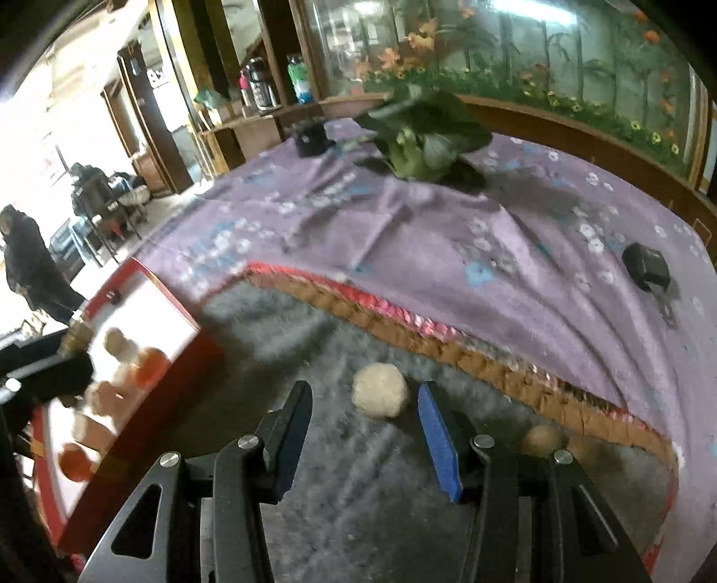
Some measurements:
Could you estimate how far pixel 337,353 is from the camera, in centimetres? Estimated at 16.4 centimetres.
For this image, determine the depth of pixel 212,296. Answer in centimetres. It's about 21.6 centimetres away.
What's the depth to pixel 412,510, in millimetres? 108 millimetres, roughly.
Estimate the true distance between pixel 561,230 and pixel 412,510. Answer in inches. It comes to 10.6 inches.
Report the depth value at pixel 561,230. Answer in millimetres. 211 millimetres, roughly.
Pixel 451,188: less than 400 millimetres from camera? yes
